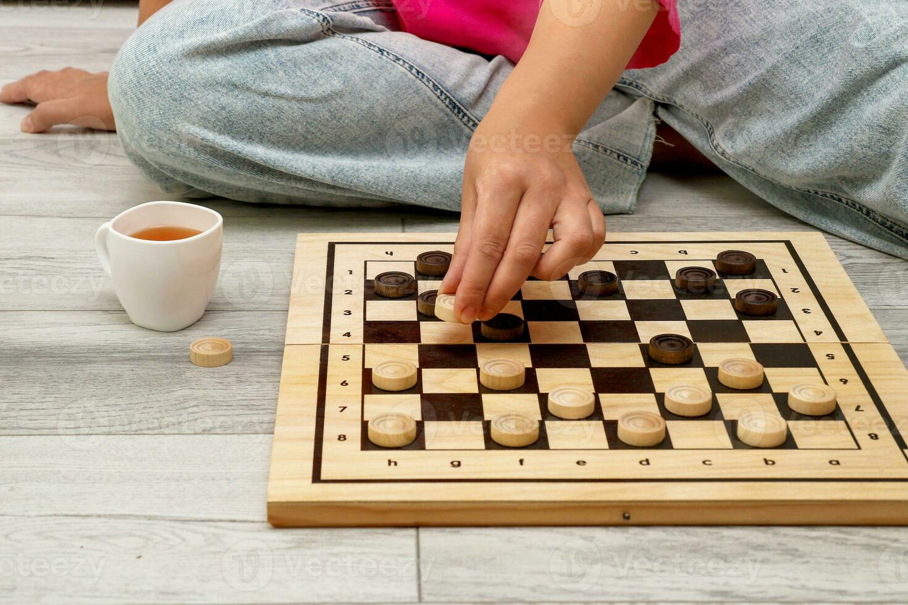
- Compared with the surface at <152, 221>, is the surface at <667, 192> closer to the camera? Yes or no?
- no
- What's the camera's distance to the white ceramic mug, in inches?
- 31.4 in, roughly.
- Let me know the depth of the surface at <207, 403>. (in inches)
- I'd estimate 30.3 in.
- Estimate the distance between the camera and the surface at <186, 467>. (in inches)
- 28.4 in from the camera.
